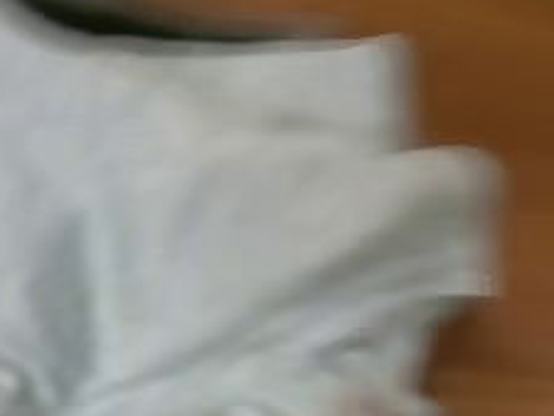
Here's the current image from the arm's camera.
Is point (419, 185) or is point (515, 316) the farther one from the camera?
point (515, 316)
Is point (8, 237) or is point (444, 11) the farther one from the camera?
point (444, 11)
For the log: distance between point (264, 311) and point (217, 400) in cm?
3.7 cm
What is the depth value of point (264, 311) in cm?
26.6 cm
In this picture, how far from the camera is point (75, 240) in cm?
26.2 cm
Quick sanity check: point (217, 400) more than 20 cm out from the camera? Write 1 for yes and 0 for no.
1
